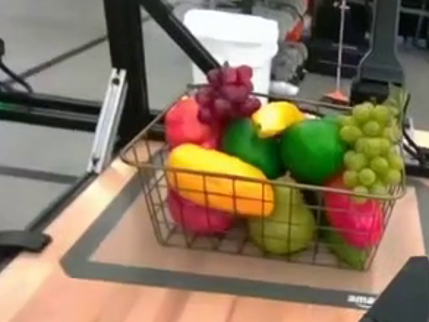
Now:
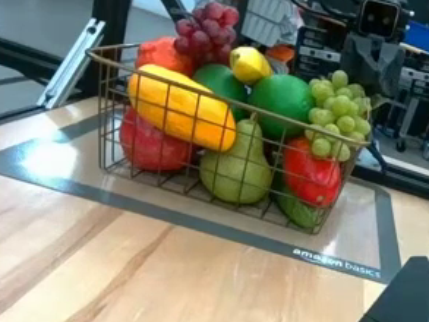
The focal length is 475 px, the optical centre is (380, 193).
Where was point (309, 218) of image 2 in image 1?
[358, 258]
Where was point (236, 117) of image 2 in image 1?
[272, 183]
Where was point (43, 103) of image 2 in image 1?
[92, 168]
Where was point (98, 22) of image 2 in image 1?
[120, 71]
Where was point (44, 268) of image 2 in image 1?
out of view
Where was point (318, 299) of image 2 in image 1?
out of view
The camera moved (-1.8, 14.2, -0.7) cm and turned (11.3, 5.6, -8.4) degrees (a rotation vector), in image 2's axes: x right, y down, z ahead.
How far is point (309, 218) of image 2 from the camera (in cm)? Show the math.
Match in image 1: (358, 258)
Lens distortion: small
Corrected for the turn = (358, 258) rotated by (-11.3, -5.6, 8.4) degrees = (292, 351)
Disparity in y = 351 - 218 = 133 px
Pixels from centre = 351 - 193 = 158 px
Depth = (focal length * move down - pixels from centre * move ahead) / disparity = (475 * 14.2 - 158 * (-0.7)) / 133 = (6745 - (-110.6)) / 133 = 6855.6 / 133 = 51.5 cm
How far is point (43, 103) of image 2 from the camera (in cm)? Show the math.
Match in image 1: (92, 168)
Lens distortion: too large to triangulate
Estimated depth ~ 59.7 cm
